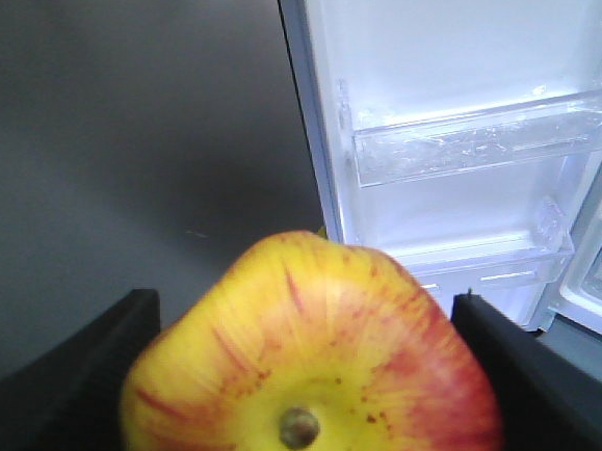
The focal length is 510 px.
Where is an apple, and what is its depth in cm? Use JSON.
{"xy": [315, 357], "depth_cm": 8.6}
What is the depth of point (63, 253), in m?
1.411
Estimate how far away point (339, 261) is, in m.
0.095
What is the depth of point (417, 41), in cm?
48.6
